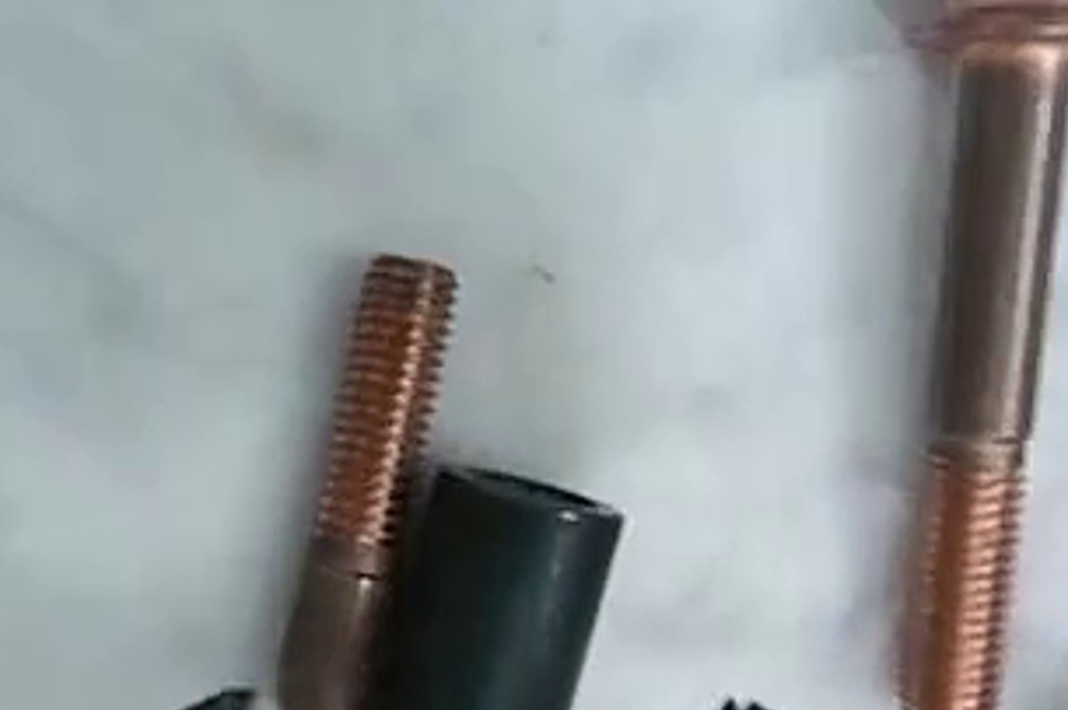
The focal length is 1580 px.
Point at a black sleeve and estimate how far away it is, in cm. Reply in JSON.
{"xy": [491, 666], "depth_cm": 13.9}
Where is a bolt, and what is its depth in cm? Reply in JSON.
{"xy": [341, 575], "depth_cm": 14.3}
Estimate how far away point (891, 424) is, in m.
0.15
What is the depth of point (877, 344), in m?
0.15
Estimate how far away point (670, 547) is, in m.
0.15
